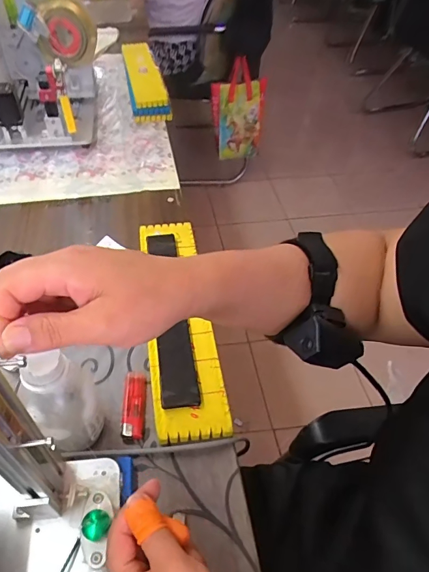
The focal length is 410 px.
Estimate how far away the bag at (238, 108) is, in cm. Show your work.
Endpoints: (243, 56), (231, 159)
Physical span ≈ 36.1 cm
Apparent span = √((243 - 231)² + (159 - 56)²) = 104 px
Distance from the camera = focal length × physical span / apparent span = 410 × 36.1 / 104 = 142.3 cm
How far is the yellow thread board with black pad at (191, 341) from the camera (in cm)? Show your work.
Endpoints: (166, 223), (195, 442)
Physical span ≈ 28.4 cm
Apparent span = √((195 - 166)² + (442 - 223)²) = 221 px
Distance from the camera = focal length × physical span / apparent span = 410 × 28.4 / 221 = 52.7 cm
